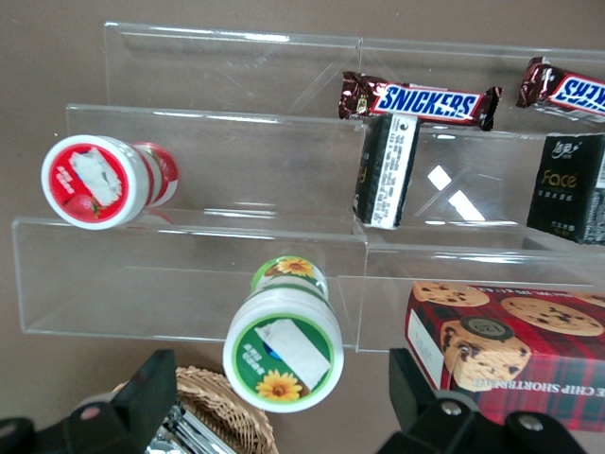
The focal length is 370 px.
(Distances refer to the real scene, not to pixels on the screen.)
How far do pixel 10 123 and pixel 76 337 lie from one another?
236 millimetres

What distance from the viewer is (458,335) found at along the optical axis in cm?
17.5

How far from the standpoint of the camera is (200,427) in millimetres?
355

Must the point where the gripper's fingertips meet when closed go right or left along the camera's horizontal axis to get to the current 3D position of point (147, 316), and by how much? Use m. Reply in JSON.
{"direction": "left", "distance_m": 0.098}

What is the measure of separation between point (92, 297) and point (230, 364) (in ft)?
0.454

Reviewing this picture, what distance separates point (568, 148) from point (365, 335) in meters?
0.195

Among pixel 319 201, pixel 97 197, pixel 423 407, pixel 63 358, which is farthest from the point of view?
pixel 63 358

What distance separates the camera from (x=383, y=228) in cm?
24.5

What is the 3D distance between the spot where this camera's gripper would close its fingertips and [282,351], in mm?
5

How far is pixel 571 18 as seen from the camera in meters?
0.354

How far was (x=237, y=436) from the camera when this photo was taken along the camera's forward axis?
0.414 m

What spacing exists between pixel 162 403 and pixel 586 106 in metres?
0.395

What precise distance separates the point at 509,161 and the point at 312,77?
0.214 meters

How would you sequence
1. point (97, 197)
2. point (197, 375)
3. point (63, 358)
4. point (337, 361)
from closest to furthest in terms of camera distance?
point (337, 361)
point (97, 197)
point (197, 375)
point (63, 358)

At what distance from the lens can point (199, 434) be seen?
1.152ft

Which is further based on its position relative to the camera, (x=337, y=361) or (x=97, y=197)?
(x=97, y=197)

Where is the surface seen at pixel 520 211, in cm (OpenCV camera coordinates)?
(21.7, -1.6, 36.7)

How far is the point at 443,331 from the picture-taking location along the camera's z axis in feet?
0.603

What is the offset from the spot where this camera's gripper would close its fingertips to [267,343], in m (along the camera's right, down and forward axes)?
(-0.008, -0.002, 0.004)

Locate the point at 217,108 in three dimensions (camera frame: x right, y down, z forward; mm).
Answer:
(-89, -120, 364)

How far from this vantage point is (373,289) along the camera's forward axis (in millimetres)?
245

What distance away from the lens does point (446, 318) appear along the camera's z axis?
0.630 feet

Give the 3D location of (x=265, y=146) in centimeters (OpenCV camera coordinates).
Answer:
(-3.5, -6.9, 30.7)

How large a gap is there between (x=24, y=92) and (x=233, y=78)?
0.686 feet

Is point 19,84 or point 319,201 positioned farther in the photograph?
point 19,84

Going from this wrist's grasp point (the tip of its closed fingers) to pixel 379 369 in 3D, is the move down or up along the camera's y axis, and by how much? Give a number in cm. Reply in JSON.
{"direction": "down", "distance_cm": 11.1}

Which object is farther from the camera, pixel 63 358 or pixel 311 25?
pixel 63 358
